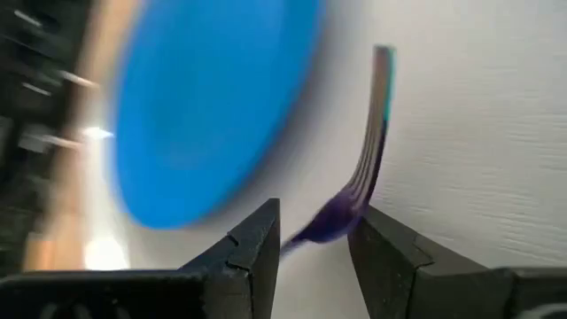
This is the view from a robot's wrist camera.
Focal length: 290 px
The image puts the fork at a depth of 0.107 m.
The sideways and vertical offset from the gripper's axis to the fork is 0.008 m right and 0.002 m down.
